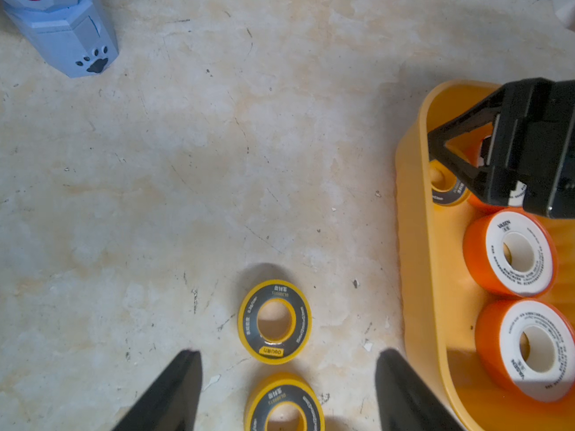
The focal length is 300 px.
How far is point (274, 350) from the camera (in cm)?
21.1
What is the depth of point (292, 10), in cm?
32.4
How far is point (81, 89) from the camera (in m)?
0.26
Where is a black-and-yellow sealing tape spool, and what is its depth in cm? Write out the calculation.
Position in the image: (279, 350)
Edges: (239, 322), (310, 322)
Size in pixels = 310 - 239 = 71 px
True size ≈ 5.2 cm
Depth = focal length × true size / size in pixels = 300 × 5.2 / 71 = 22.0 cm
